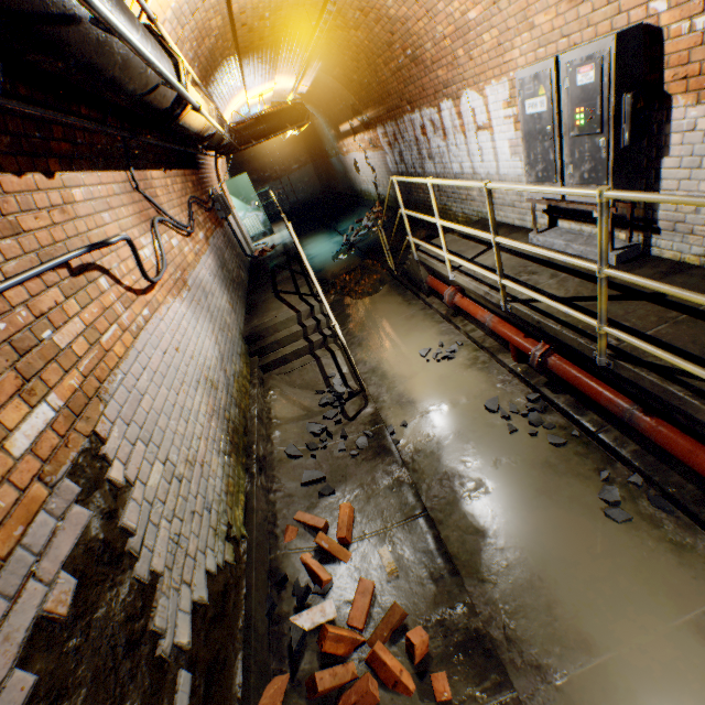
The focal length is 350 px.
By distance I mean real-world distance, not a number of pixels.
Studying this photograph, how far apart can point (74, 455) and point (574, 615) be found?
3.10 metres

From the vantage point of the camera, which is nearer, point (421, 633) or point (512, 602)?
point (421, 633)

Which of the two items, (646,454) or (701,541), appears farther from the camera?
(646,454)

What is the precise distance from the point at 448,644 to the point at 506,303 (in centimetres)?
304

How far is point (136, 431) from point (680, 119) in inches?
181

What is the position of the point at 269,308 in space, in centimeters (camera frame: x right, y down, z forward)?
(-150, -78, 634)

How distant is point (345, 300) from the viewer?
26.3 feet

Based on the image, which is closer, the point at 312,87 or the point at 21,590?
the point at 21,590

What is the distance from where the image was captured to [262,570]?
8.94 feet

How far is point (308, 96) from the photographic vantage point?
37.0ft

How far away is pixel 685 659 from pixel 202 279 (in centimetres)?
561

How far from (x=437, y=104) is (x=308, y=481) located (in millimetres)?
6196

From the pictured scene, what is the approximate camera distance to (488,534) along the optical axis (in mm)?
2910

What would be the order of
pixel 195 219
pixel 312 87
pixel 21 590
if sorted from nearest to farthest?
1. pixel 21 590
2. pixel 195 219
3. pixel 312 87

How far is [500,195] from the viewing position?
17.9 ft

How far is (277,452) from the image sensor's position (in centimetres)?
395

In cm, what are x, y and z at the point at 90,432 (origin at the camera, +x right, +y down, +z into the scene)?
(-132, 40, 177)

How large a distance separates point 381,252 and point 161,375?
7.62m

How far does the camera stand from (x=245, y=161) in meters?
17.4

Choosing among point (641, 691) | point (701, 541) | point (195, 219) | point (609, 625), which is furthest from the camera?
point (195, 219)

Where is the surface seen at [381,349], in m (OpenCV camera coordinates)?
(0.48, -0.05, 5.79)

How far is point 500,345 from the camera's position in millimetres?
4598

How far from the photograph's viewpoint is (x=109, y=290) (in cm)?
249
